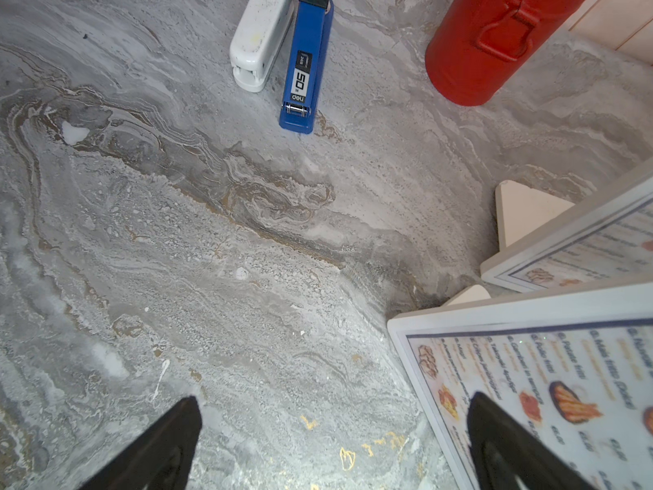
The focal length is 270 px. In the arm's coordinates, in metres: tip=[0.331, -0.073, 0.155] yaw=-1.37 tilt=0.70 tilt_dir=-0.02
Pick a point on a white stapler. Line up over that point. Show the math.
White stapler: at (258, 42)
Spot straight below the gripper: (302, 350)
Error right in the image ≈ -0.046 m
Error up in the image ≈ 0.237 m
Image right, in the arm's axes = (cos(yaw), sin(yaw)) = (cos(-1.37), sin(-1.37)) = (0.199, -0.980)
Image up, in the arm's axes = (-sin(yaw), cos(yaw)) = (0.980, 0.199)
Move = error right * image right + error up * image up = -0.046 * (0.199, -0.980) + 0.237 * (0.980, 0.199) = (0.223, 0.092) m
Target = tip + move = (0.331, -0.073) + (0.223, 0.092) = (0.554, 0.019) m
Length of the move = sqrt(0.223^2 + 0.092^2) = 0.241 m
Lined up to begin with (within 0.02 m)? 0.241 >= 0.02, so no
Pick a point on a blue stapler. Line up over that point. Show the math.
Blue stapler: at (306, 72)
Spot straight below the gripper: (302, 350)
Error right in the image ≈ -0.005 m
Error up in the image ≈ 0.214 m
Image right, in the arm's axes = (cos(yaw), sin(yaw)) = (cos(-1.37), sin(-1.37)) = (0.199, -0.980)
Image up, in the arm's axes = (-sin(yaw), cos(yaw)) = (0.980, 0.199)
Move = error right * image right + error up * image up = -0.005 * (0.199, -0.980) + 0.214 * (0.980, 0.199) = (0.209, 0.047) m
Target = tip + move = (0.331, -0.073) + (0.209, 0.047) = (0.540, -0.026) m
Length of the move = sqrt(0.209^2 + 0.047^2) = 0.214 m
Lined up to begin with (within 0.02 m)? 0.214 >= 0.02, so no
